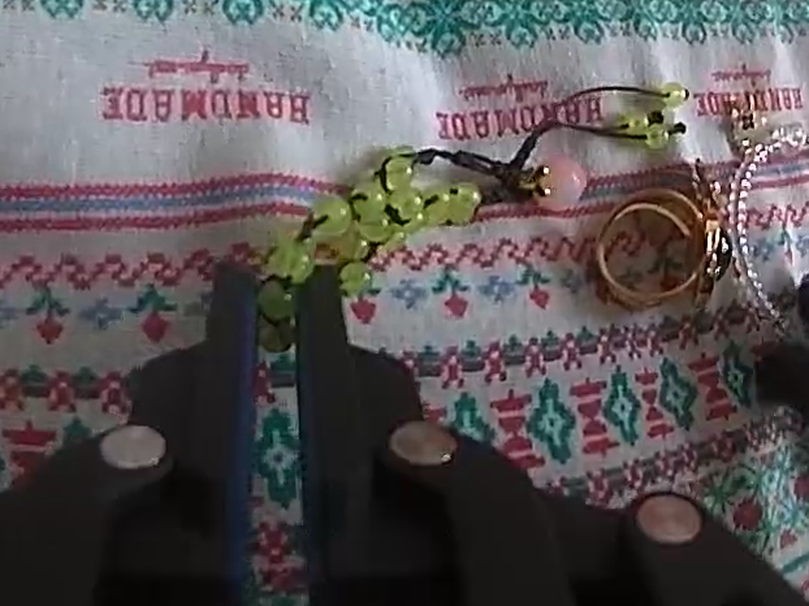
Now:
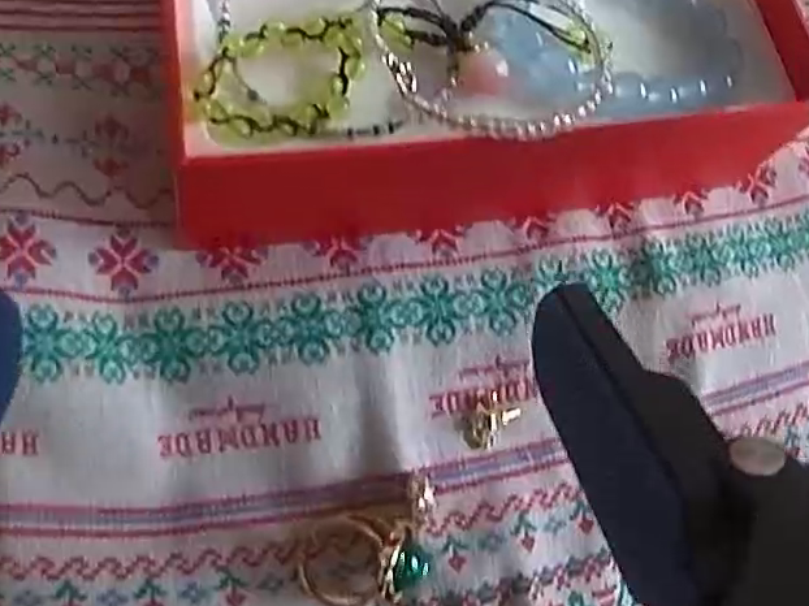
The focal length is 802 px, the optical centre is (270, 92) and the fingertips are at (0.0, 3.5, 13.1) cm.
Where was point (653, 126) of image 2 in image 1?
out of view
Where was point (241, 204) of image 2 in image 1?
out of view
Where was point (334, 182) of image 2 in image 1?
out of view
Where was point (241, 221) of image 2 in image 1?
out of view
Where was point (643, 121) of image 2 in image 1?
out of view
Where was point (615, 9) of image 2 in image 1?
out of view
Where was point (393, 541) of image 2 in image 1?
[714, 218]
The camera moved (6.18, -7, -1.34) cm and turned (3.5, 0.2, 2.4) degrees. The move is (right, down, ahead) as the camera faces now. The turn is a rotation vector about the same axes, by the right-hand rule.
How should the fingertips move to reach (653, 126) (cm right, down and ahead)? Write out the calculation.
Match in image 1: out of view, so can't triangulate
Depth ≈ 17.3 cm
Right of the camera ≈ 9.0 cm
Down from the camera ≈ 0.8 cm
From the fingertips = (right, down, depth) - fingertips = (9.0, 0.8, 17.3) - (0.0, 3.5, 13.1) = (9.0, -2.7, 4.2) cm
Between the fingers? no
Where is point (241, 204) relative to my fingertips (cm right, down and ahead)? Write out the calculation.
Match in image 1: out of view, so can't triangulate
Depth ≈ 17.8 cm
Right of the camera = (x - centre x) * depth / focal length = (241 - 270) * 17.8 / 802 = -0.6 cm
Down from the camera = (y - centre y) * depth / focal length = (204 - 92) * 17.8 / 802 = 2.5 cm
From the fingertips = (right, down, depth) - fingertips = (-0.6, 2.5, 17.8) - (0.0, 3.5, 13.1) = (-0.6, -1.0, 4.7) cm
Between the fingers? no
